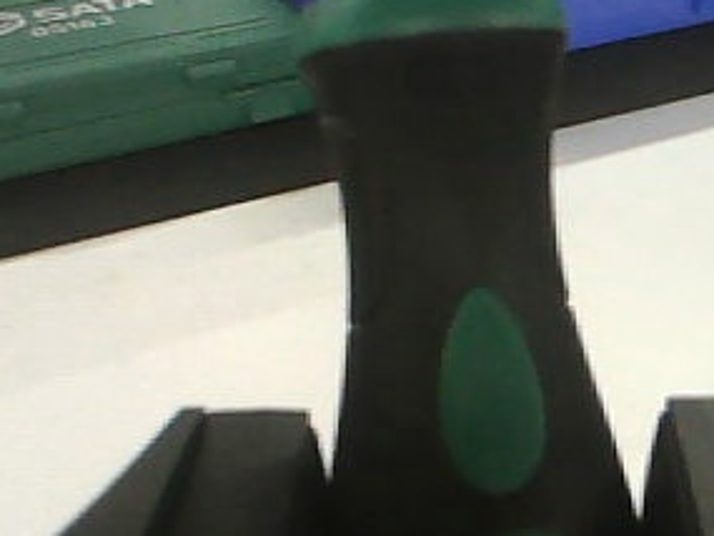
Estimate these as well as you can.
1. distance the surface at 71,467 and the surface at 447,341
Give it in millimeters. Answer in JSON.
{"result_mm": 652}
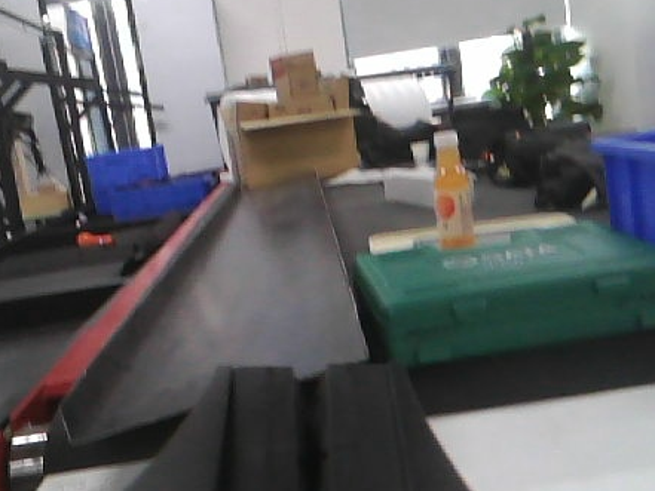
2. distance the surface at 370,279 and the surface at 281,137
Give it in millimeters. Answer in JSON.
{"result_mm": 1879}
